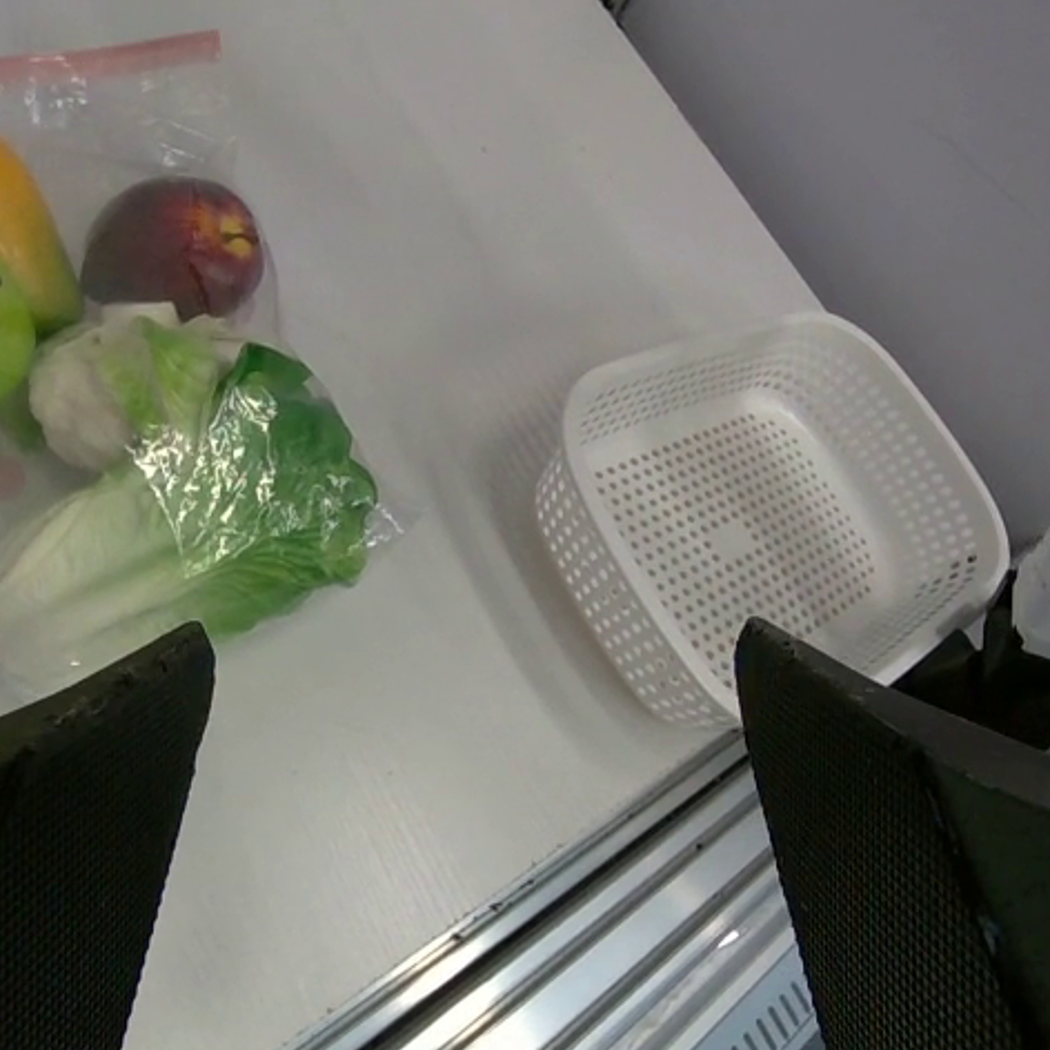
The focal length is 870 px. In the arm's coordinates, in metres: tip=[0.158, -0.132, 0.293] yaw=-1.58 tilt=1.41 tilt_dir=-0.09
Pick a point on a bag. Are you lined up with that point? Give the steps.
Bag: at (96, 417)
Spot straight below the gripper: (202, 871)
Offset right in the picture ≈ -0.080 m
Offset up in the picture ≈ 0.159 m
Picture right, in the arm's axes = (cos(yaw), sin(yaw)) = (cos(-1.58), sin(-1.58)) = (-0.009, -1.000)
Picture up, in the arm's axes = (-sin(yaw), cos(yaw)) = (1.000, -0.009)
Move = offset right × picture right + offset up × picture up = -0.080 × (-0.009, -1.000) + 0.159 × (1.000, -0.009) = (0.160, 0.079) m
Goal = tip + move = (0.158, -0.132) + (0.160, 0.079) = (0.318, -0.053) m
Length of the move = √(0.160² + 0.079²) = 0.178 m
Lined up (within 0.02 m)? 0.178 ≥ 0.02, so no
